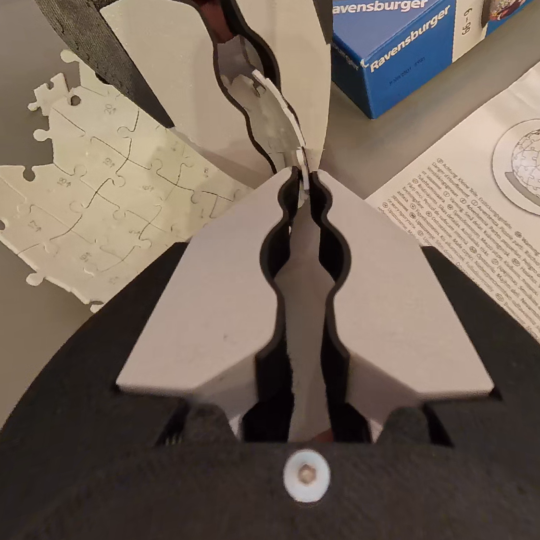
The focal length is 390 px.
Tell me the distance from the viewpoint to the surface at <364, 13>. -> 0.151 m
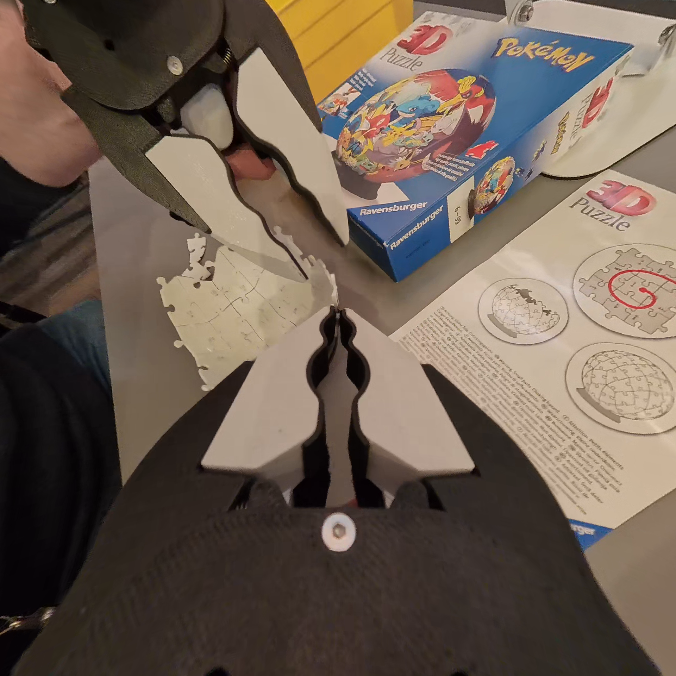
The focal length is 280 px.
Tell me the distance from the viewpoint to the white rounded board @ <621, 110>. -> 0.216 m
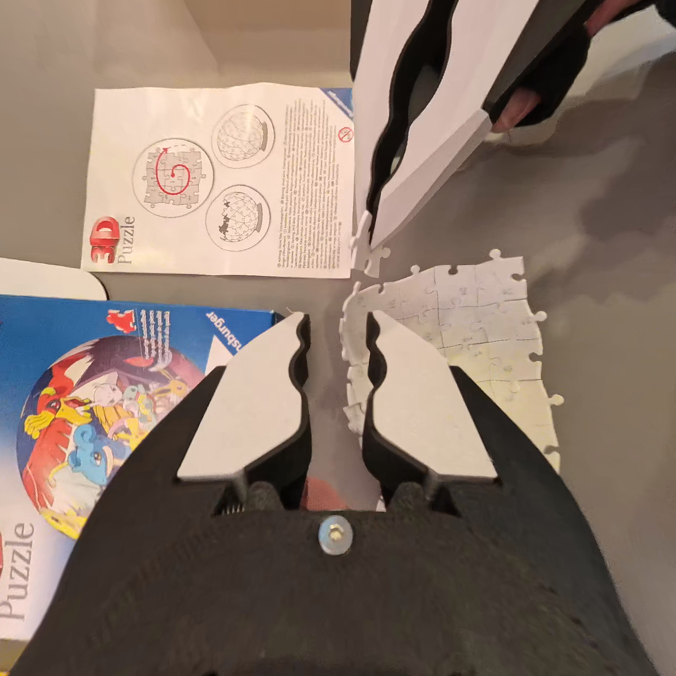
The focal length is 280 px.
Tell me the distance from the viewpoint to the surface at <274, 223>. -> 0.215 m
